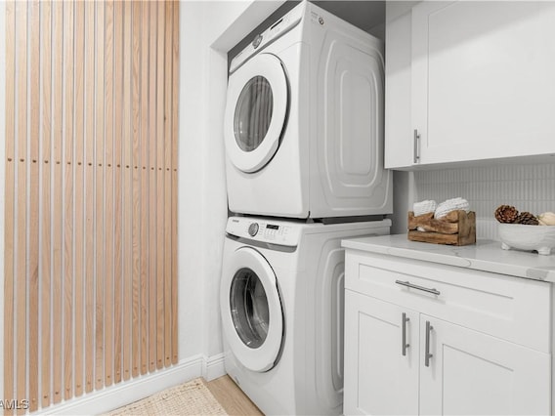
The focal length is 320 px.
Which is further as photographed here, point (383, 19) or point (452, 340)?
point (383, 19)

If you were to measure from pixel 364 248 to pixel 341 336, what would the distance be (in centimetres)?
52

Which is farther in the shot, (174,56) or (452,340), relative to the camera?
(174,56)

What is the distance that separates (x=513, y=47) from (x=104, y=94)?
1828mm

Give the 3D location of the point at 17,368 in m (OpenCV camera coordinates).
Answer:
(-1.17, 0.72, 1.41)

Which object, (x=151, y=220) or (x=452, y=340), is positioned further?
(x=151, y=220)

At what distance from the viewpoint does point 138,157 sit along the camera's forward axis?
1742 mm

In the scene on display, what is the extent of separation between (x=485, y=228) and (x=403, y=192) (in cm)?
49

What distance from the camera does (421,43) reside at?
1.45m

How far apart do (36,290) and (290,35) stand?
167cm

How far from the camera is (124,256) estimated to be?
5.60 feet

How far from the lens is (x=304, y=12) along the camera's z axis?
1.41 m

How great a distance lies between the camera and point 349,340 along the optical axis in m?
1.46

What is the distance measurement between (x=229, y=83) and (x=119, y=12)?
66cm

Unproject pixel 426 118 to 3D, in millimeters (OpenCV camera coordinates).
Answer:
(677, -407, 1446)

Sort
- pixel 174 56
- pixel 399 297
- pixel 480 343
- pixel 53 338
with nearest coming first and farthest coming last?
pixel 480 343 < pixel 399 297 < pixel 53 338 < pixel 174 56

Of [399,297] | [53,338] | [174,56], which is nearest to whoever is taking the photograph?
[399,297]

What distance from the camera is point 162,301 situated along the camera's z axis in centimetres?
184

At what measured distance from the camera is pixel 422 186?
182 centimetres

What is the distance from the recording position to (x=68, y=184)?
1531 mm

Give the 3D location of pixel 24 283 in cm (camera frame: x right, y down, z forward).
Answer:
(-116, 35, 143)

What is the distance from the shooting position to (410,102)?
5.02 ft

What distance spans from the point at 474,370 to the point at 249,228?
1124 mm
